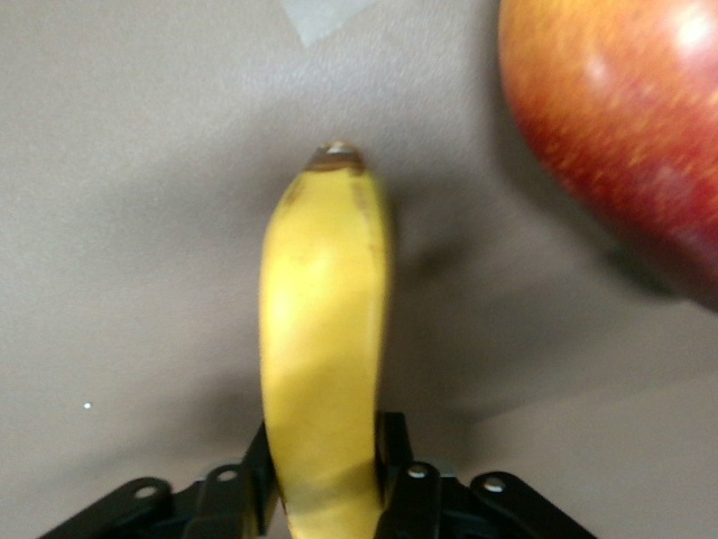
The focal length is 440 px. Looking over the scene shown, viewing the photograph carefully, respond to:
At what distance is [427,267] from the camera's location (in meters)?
0.142

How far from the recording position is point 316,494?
0.403ft

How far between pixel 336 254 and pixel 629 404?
0.129 m

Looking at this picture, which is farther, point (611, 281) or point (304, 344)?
point (611, 281)

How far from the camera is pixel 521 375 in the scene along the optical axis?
6.11 inches

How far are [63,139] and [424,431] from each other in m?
0.153

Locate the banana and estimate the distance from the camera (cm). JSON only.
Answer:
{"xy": [323, 359], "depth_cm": 11.4}

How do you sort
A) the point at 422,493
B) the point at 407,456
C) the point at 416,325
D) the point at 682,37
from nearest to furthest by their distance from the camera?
the point at 682,37 < the point at 422,493 < the point at 407,456 < the point at 416,325

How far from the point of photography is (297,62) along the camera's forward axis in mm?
122

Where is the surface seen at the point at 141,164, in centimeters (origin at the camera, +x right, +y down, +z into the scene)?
(-6.6, -3.3, 13.0)

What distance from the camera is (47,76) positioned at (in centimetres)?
12.2

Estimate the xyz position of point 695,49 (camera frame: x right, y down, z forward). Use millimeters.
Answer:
(59, -40, 77)

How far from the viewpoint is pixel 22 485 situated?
166 millimetres

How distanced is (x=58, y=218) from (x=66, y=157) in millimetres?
19

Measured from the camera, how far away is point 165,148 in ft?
0.422

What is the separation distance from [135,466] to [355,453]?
0.098m

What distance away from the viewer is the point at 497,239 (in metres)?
0.139

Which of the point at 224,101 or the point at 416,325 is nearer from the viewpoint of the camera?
the point at 224,101
